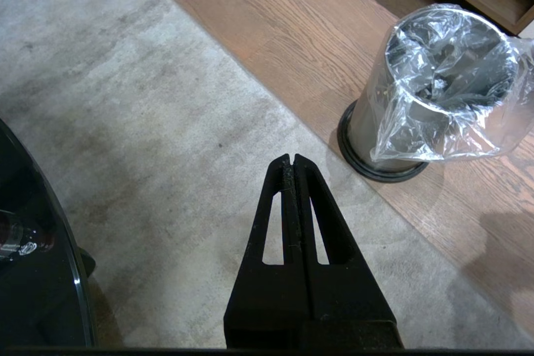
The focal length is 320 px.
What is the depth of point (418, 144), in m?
0.464
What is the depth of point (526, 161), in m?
0.767
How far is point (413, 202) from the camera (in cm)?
74.9
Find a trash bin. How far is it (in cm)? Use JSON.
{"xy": [449, 105], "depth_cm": 48.9}
